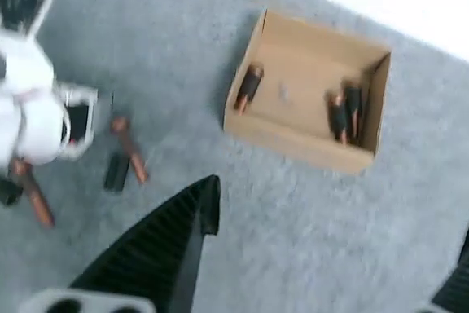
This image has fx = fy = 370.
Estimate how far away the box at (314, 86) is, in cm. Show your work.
True size: about 15.6 cm
Edge pixels: (291, 157), (333, 30)
Size in pixels = sqrt((333 - 291)^2 + (157 - 30)^2) = 134 px
Distance = focal length * true size / size in pixels = 370 * 15.6 / 134 = 43.1 cm
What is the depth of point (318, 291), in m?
0.337
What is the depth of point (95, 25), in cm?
44.7
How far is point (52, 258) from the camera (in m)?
0.323
